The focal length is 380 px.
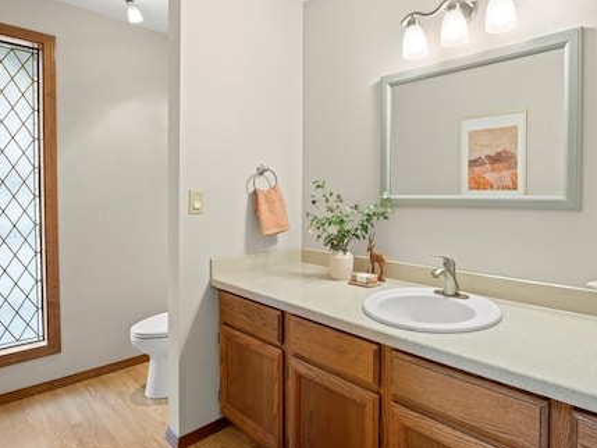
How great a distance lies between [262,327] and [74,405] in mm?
1462

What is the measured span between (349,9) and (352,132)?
67cm

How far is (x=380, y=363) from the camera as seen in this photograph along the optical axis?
4.04 ft

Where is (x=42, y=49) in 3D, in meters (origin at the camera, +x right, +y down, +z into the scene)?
(-1.52, -1.07, 2.54)

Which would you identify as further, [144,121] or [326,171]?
[144,121]

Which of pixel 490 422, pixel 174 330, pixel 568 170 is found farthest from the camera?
pixel 174 330

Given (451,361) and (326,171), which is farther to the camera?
(326,171)

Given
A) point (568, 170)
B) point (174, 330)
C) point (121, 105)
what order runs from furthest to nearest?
point (121, 105)
point (174, 330)
point (568, 170)

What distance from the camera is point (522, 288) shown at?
1.38 meters

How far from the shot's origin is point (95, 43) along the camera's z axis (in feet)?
8.80

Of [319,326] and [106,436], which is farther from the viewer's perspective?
[106,436]

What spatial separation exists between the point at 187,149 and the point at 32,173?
4.14 feet

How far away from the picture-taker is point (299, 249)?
2.39 metres

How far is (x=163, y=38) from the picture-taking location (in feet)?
9.64

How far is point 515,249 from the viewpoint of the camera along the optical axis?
4.63 feet

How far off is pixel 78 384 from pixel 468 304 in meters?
2.52

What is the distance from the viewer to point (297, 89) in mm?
2324

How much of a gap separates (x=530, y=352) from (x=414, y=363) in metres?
0.33

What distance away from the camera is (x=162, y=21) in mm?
2741

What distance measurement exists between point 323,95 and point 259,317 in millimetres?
1283

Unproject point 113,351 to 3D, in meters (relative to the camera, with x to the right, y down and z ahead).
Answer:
(-1.22, 0.86, 2.88)

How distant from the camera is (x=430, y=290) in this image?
1.55m

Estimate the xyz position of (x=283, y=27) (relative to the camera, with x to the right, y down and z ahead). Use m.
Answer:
(-0.08, -1.16, 2.24)
